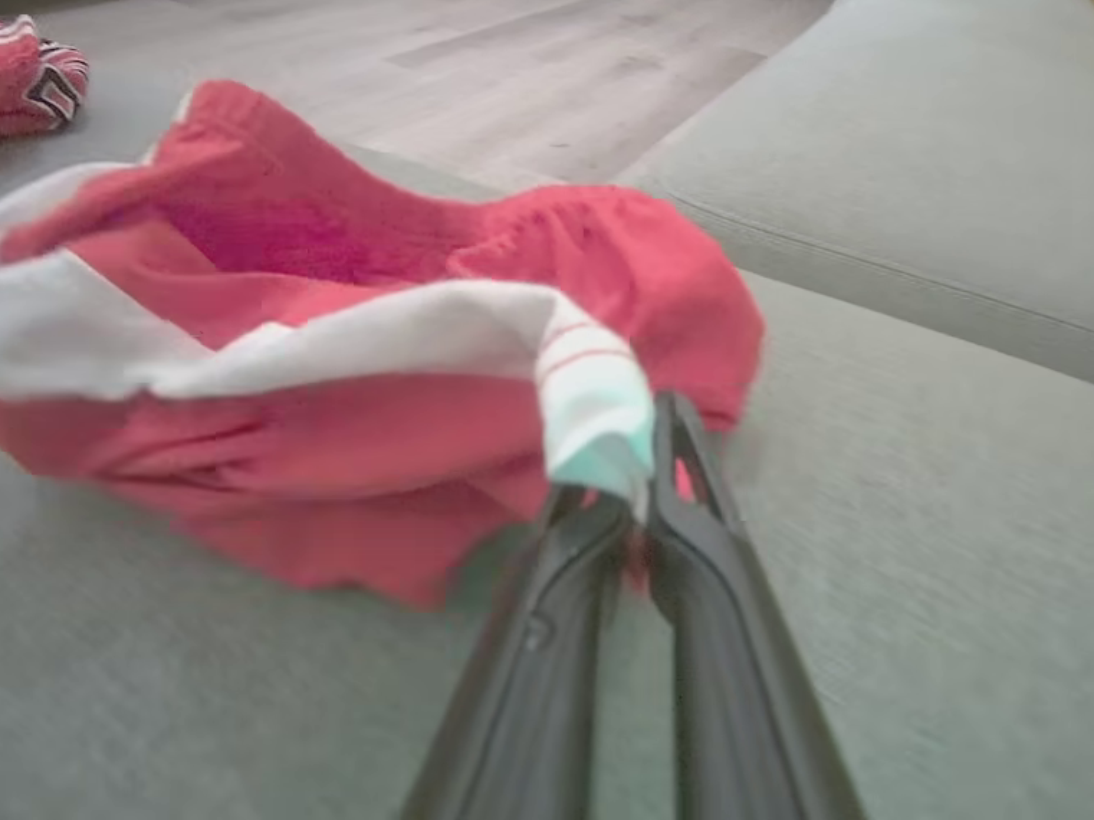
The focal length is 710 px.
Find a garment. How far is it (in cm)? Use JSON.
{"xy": [256, 335], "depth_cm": 14.0}
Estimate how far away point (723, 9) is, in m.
2.664
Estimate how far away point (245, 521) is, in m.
0.169
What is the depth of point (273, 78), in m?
1.529
